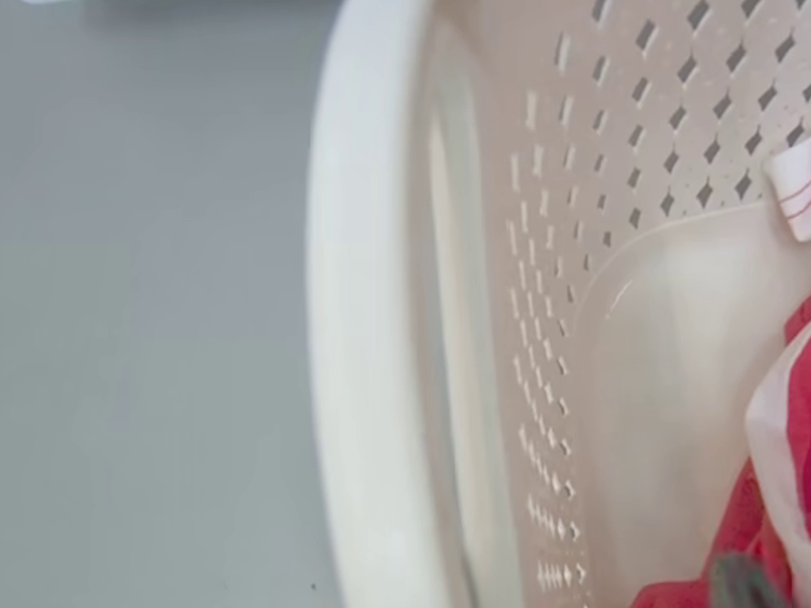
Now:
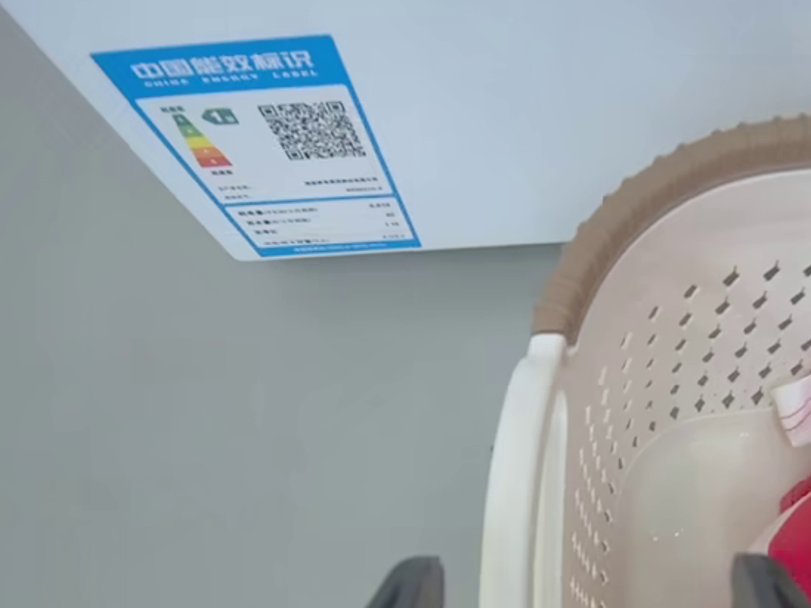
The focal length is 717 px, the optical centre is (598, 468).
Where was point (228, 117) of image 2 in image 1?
out of view
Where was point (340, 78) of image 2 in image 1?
out of view
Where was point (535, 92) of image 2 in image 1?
out of view
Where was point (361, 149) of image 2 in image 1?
out of view
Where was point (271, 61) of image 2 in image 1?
out of view
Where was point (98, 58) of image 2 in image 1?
out of view
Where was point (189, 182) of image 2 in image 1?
out of view
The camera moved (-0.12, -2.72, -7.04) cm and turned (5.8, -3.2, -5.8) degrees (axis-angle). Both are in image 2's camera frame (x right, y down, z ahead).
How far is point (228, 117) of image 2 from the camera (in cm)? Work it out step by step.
In image 1: out of view, so can't triangulate
Depth ≈ 22.0 cm
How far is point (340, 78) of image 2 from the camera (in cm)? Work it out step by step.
In image 1: out of view, so can't triangulate
Depth ≈ 20.6 cm
